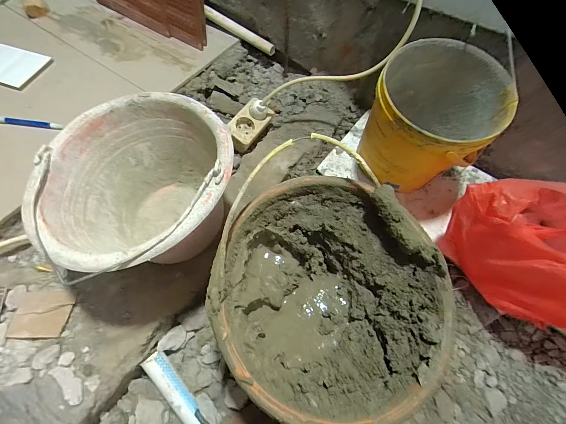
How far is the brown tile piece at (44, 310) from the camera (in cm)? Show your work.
Edge pixels: (6, 337), (74, 294)
Actual size ≈ 11.7 cm
Size in pixels = √((74 - 6)² + (337 - 294)²) = 80 px
Focal length ≈ 280 px
Depth = focal length · actual size / size in pixels = 280 · 11.7 / 80 = 41.0 cm
